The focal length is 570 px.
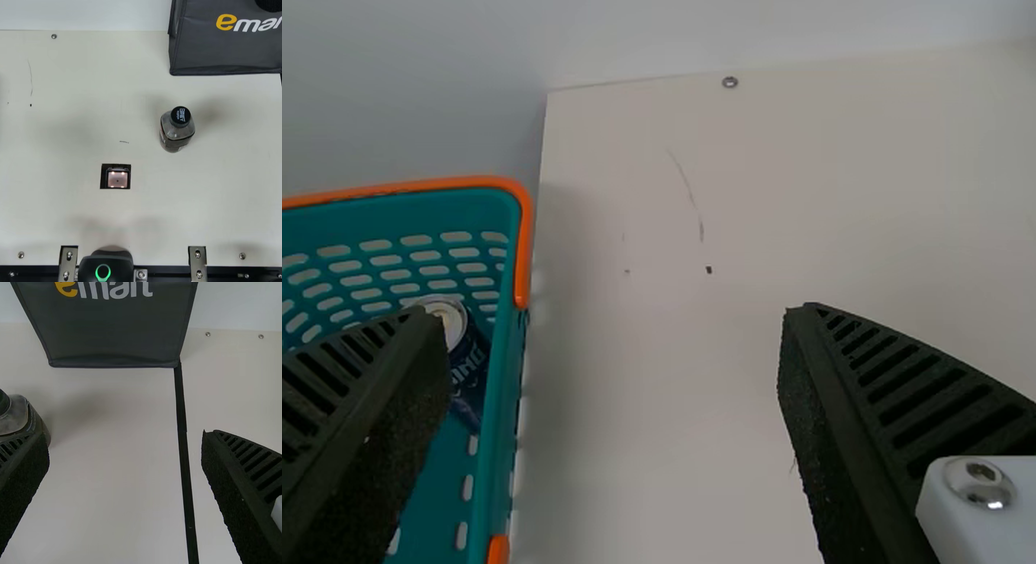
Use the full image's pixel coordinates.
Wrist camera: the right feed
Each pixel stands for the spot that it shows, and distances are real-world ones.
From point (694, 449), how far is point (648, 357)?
0.066 m

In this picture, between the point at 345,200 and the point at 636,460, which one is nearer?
the point at 636,460

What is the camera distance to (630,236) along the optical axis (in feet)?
1.385

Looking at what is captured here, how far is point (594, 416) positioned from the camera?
347 millimetres

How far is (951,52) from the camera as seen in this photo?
19.84 inches

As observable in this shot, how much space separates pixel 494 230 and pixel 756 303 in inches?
8.11

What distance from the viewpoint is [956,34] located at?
499 millimetres

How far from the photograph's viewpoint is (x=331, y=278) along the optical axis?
475mm

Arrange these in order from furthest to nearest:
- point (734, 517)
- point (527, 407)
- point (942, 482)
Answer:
point (527, 407), point (734, 517), point (942, 482)

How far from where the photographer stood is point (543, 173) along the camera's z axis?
467 millimetres

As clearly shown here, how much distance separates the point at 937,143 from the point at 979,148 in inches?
1.26

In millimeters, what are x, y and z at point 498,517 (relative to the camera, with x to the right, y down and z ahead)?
(-77, 113, 272)

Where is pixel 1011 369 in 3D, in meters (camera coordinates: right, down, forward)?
(0.212, 0.053, 0.341)

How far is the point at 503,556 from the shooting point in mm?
253

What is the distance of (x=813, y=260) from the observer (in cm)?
39.6

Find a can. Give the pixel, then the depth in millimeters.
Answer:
(469, 375), 390 millimeters

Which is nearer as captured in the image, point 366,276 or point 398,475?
point 398,475

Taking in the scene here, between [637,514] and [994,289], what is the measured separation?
0.269 meters
